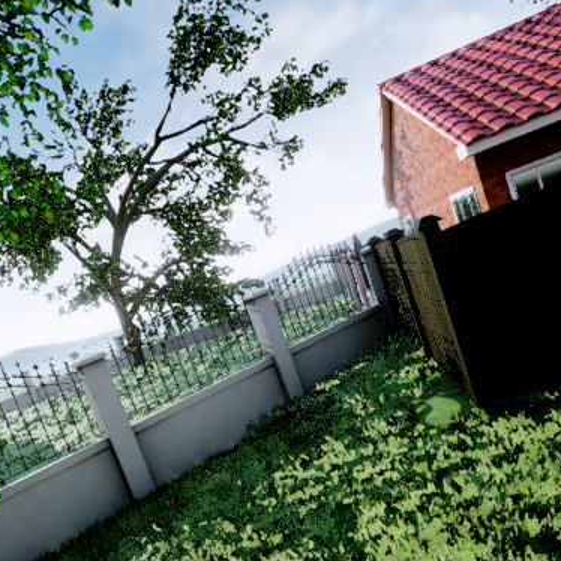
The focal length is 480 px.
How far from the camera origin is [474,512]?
4.37 metres

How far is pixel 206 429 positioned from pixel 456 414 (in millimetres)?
4167

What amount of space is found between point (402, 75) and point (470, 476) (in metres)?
14.4

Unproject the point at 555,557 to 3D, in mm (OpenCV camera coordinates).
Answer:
(2060, 2116, 3666)

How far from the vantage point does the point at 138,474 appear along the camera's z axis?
23.7 ft

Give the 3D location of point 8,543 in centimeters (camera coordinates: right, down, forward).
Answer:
(-387, 375, 593)

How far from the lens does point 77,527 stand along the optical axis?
656 cm

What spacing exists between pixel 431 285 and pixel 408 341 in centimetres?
358

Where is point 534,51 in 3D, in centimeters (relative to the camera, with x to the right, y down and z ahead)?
(617, -550, 1389)

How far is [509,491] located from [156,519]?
4278 millimetres

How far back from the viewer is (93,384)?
281 inches

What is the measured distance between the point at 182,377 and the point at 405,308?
10.7 m

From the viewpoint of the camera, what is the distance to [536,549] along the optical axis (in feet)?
12.3

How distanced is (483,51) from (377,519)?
562 inches

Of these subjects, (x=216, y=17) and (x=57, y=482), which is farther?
(x=216, y=17)

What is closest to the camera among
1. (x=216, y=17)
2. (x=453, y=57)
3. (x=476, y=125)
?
(x=476, y=125)

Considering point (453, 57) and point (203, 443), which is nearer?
point (203, 443)

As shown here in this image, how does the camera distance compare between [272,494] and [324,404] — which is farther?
[324,404]

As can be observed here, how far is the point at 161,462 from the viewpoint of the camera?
765 centimetres

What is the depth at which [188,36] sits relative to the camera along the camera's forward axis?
77.4 feet

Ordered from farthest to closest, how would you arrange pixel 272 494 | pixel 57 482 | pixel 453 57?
1. pixel 453 57
2. pixel 57 482
3. pixel 272 494

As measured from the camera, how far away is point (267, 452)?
760 cm

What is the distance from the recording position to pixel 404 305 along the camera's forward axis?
10348 millimetres
